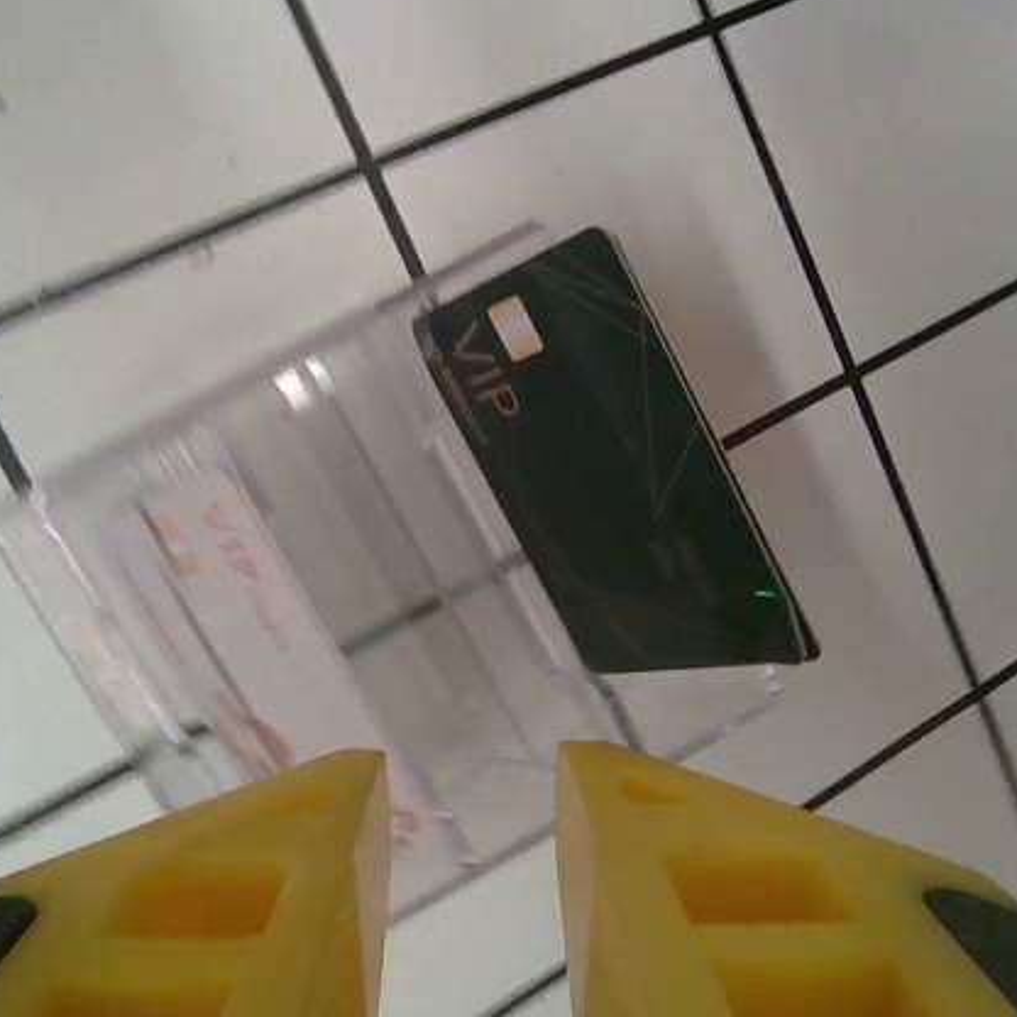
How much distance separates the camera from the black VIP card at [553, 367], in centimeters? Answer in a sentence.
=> Along the camera's viewing axis, the black VIP card at [553, 367] is 17.7 centimeters out.
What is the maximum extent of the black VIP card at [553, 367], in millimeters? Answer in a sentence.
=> Taking its longest dimension, the black VIP card at [553, 367] measures about 84 millimeters.
